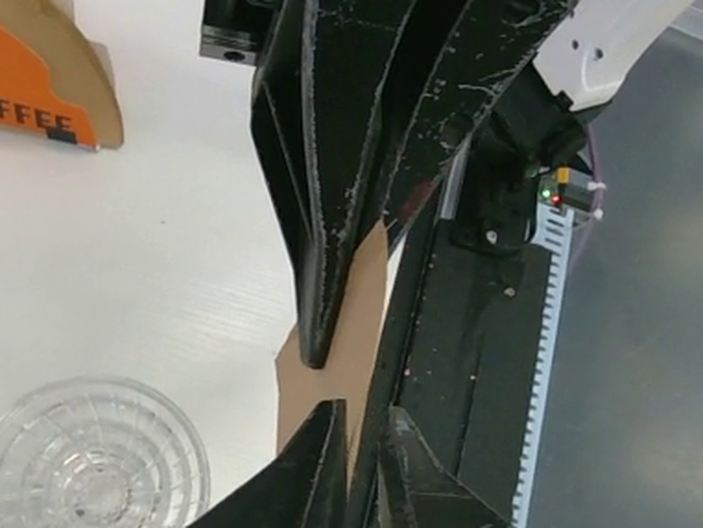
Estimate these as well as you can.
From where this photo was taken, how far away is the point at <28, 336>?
53.7cm
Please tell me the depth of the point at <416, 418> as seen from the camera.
58.8cm
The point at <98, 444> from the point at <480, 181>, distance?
39.9cm
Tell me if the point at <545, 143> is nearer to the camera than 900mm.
yes
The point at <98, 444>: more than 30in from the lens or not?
no
